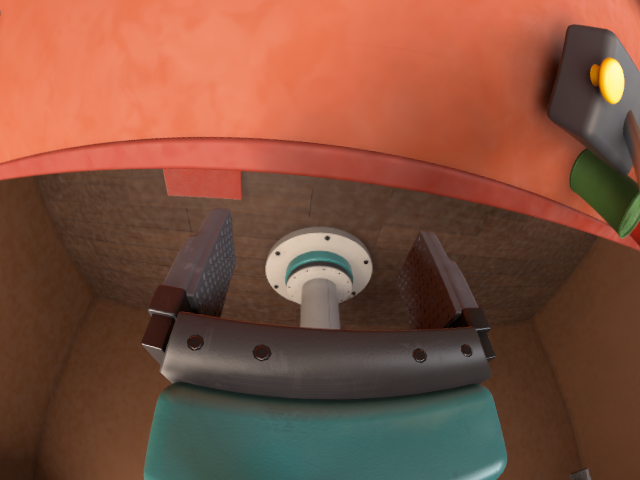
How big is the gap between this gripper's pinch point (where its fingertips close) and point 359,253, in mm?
1056

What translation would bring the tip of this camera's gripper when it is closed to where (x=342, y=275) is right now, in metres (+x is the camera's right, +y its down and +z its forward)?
(0.100, 0.156, 0.995)

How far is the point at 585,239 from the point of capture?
1.220 m

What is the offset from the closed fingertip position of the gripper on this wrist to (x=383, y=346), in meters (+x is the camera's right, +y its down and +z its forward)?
(0.016, 0.025, -0.068)

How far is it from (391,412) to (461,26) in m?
0.194

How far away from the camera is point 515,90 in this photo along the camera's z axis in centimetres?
12.0

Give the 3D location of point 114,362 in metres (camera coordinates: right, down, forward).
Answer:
(-1.425, 0.849, 1.188)

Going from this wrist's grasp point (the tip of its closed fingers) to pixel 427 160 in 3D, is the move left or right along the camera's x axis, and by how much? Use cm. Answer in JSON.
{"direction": "right", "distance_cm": 7.4}

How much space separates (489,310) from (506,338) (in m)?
0.472

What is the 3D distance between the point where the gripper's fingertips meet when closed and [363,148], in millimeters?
75

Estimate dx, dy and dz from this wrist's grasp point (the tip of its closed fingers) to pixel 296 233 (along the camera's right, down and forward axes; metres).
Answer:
(-0.106, -0.033, 0.984)

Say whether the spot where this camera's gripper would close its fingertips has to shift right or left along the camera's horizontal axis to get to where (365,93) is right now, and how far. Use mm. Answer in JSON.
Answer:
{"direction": "right", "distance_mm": 26}

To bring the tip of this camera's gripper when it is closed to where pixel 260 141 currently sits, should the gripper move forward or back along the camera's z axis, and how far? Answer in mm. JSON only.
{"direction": "forward", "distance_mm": 19}

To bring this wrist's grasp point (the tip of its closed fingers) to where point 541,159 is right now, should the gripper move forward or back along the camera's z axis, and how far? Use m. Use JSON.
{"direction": "forward", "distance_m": 0.021}

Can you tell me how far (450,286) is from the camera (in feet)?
0.313

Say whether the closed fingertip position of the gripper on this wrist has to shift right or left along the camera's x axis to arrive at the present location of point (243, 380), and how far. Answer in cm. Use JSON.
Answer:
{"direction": "left", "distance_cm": 2.0}

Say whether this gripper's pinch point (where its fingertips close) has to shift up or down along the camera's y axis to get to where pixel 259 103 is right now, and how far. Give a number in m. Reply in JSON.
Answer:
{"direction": "up", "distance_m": 0.088}

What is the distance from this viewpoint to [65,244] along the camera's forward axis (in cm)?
115.6

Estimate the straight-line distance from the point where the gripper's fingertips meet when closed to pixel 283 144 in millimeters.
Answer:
73

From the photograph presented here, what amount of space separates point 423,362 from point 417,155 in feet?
0.463
